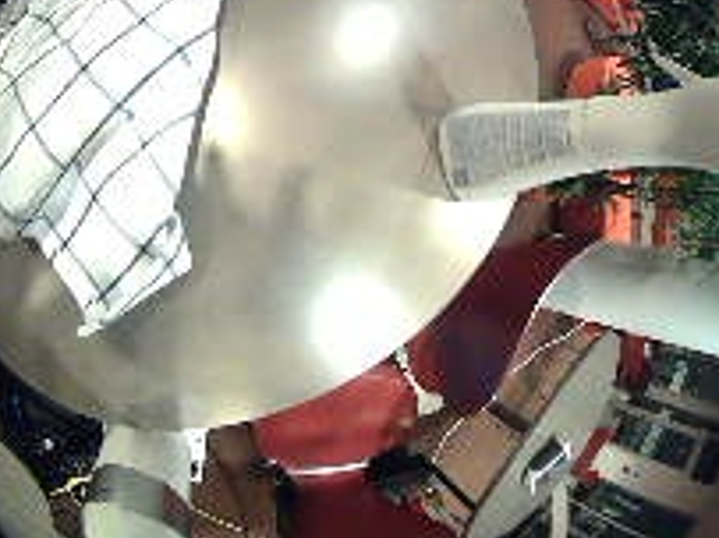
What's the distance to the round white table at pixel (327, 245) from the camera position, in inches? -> 9.4
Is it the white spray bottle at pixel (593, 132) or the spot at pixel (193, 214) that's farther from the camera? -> spot at pixel (193, 214)
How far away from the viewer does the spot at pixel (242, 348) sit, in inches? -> 8.9
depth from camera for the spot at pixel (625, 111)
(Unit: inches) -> 3.6
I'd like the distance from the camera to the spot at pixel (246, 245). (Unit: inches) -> 8.4
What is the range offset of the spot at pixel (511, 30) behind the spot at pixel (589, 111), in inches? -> 6.3
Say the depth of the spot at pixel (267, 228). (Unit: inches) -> 8.5
